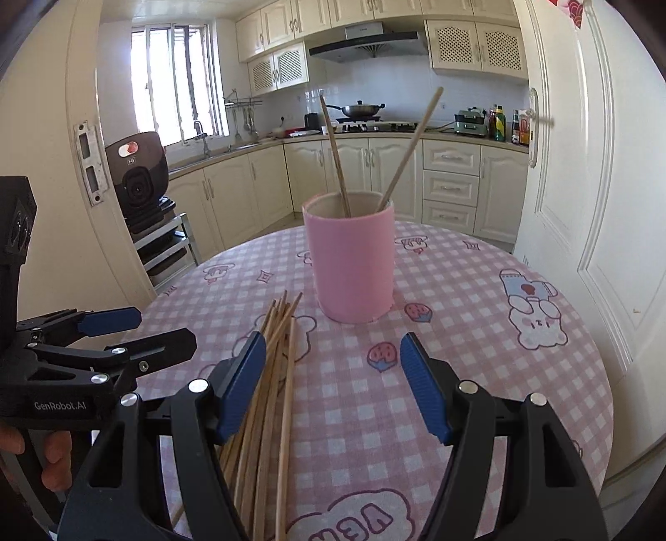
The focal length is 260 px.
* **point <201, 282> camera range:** 13 in
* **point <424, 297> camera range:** 10 in
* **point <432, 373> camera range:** 3 in
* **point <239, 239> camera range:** 74 in
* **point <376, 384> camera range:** 7 in
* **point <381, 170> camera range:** 70 in
